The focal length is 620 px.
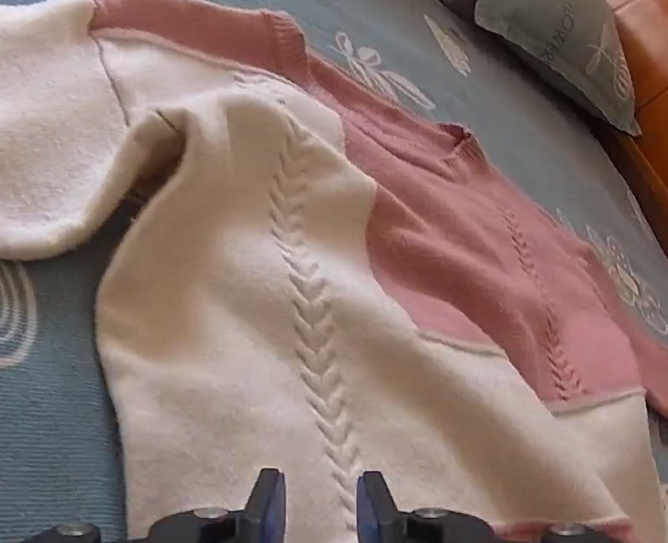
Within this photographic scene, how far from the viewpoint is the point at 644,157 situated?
109.0 cm

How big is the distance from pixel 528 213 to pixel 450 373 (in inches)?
11.90

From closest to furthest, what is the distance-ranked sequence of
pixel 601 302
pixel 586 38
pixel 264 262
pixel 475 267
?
1. pixel 264 262
2. pixel 475 267
3. pixel 601 302
4. pixel 586 38

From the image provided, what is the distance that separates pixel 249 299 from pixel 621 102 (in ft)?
3.52

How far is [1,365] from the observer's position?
0.552 ft

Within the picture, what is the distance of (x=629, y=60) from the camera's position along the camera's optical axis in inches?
46.00

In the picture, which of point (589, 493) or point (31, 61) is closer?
point (31, 61)

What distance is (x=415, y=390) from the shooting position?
0.27 m

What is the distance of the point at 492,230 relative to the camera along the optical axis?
459 mm

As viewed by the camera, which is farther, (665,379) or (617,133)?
(617,133)

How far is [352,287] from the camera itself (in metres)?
0.29

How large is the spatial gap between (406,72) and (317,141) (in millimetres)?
296

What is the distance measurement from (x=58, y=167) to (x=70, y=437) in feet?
0.35

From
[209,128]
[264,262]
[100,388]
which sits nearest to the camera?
[100,388]

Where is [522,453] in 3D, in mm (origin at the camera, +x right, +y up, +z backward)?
(91, -86, -280)

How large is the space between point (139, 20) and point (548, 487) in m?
0.32

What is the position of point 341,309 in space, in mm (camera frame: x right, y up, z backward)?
(3, -17, -275)

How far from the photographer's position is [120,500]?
0.554 ft

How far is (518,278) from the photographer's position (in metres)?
0.43

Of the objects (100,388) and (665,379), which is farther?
(665,379)

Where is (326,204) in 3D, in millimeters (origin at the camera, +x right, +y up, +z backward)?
(-4, 34, -318)

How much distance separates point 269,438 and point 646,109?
46.32 inches

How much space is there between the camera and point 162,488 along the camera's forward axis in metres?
0.17
